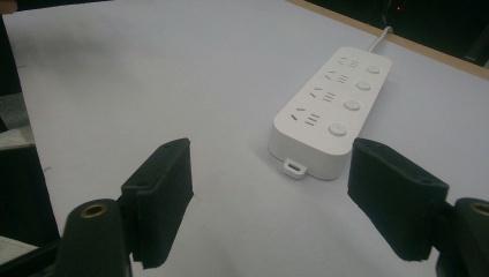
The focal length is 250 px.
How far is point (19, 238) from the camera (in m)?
0.165
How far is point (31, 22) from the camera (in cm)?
39.4
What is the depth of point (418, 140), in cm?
24.7
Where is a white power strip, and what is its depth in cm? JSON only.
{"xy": [318, 122], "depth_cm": 20.9}
